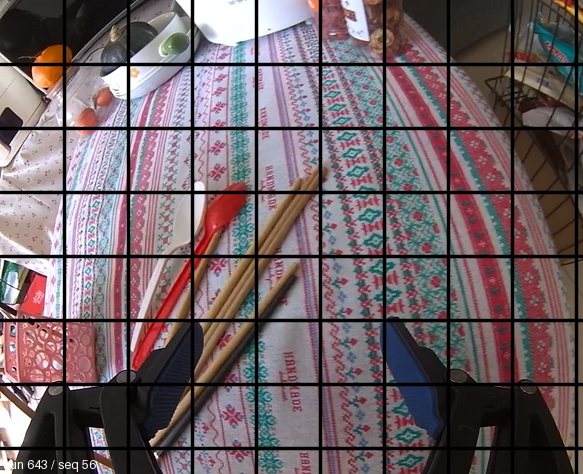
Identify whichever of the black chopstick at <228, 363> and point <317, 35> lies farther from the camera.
point <317, 35>
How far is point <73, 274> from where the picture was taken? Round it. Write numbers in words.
eleven inches
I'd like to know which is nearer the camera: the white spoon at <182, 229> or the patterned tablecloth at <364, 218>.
the patterned tablecloth
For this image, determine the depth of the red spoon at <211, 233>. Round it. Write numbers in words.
eight inches
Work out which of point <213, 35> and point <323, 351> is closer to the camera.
point <323, 351>
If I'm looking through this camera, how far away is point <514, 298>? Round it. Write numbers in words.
five inches
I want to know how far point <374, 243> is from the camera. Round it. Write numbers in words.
seven inches
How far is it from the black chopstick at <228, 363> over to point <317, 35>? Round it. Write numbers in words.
fourteen inches
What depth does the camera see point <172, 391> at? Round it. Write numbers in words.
three inches
